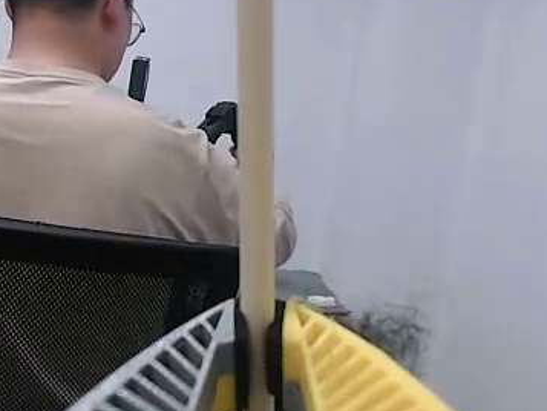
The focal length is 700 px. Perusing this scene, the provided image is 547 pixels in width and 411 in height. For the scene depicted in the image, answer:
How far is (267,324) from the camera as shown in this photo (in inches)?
5.18

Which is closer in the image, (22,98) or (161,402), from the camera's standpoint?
(161,402)

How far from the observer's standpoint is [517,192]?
4.253 feet

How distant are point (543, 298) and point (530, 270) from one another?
0.199ft

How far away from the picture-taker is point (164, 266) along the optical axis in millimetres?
602

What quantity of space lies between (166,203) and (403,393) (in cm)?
66.1

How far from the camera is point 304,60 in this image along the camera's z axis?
2.00 m

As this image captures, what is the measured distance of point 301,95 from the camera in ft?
6.56

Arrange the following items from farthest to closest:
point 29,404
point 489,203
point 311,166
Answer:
point 311,166 > point 489,203 > point 29,404

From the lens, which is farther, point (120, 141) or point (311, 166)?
point (311, 166)

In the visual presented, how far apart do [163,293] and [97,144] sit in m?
0.20

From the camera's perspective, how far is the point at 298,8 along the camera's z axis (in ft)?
6.61

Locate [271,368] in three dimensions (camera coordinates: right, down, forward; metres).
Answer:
(0.000, 0.030, 0.130)

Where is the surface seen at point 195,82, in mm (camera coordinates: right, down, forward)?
(-250, -396, 2232)

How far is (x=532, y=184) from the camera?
49.83 inches

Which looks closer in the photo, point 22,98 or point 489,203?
point 22,98

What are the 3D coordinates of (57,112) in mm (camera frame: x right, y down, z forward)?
(-225, -97, 731)

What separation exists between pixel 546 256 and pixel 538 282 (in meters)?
0.05

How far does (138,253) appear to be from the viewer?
595 millimetres

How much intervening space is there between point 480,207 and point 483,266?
0.403 ft

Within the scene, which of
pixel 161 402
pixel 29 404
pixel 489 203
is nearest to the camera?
pixel 161 402

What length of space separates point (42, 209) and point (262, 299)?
0.62 meters

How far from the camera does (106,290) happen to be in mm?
610
